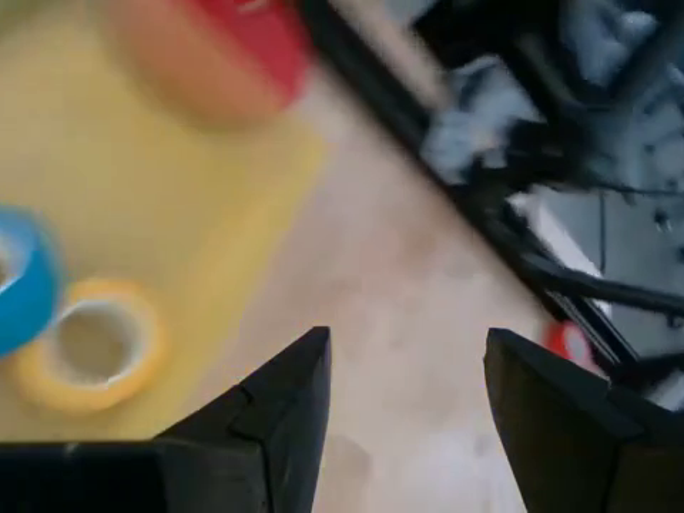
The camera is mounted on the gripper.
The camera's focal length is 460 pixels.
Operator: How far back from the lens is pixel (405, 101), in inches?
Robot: I'd estimate 18.0 inches.
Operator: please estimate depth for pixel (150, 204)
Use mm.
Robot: Its depth is about 276 millimetres.
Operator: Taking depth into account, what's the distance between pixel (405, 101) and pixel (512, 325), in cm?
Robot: The distance is about 26.2 centimetres.
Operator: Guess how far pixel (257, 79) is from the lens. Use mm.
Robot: 286 millimetres, roughly.
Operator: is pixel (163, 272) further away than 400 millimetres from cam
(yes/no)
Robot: No.
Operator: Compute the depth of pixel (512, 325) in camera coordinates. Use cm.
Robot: Roughly 49.3 centimetres from the viewpoint.
